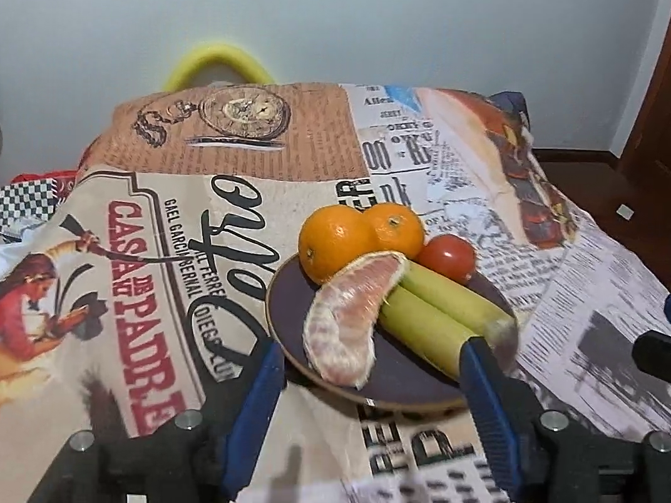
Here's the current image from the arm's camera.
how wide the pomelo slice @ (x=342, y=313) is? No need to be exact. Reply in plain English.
From the image, the width of the pomelo slice @ (x=342, y=313) is estimated at 0.04 m.
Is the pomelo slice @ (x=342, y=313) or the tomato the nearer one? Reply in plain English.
Comparing how far the pomelo slice @ (x=342, y=313) and the tomato are from the camera, the nearer is the pomelo slice.
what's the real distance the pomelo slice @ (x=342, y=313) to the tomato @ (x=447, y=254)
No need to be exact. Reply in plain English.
The straight-line distance between the pomelo slice @ (x=342, y=313) and the tomato @ (x=447, y=254) is 0.12 m.
